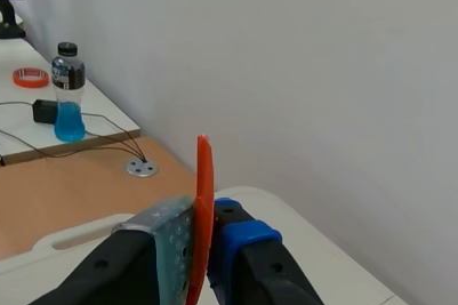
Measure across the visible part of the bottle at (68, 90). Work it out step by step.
Real span ~ 23.0 cm
Edge pixels: (68, 42), (68, 142)
Span in the image = 142 - 42 = 100 px
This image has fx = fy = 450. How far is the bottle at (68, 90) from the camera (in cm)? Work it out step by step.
Depth = focal length * real span / span in the image = 450 * 23.0 / 100 = 103.5 cm
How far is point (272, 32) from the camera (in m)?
0.777
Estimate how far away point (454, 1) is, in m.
0.552
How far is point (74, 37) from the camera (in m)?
1.323
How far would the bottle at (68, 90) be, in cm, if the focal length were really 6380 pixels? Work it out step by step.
Depth = focal length * real span / span in the image = 6380 * 23.0 / 100 = 1467.4 cm
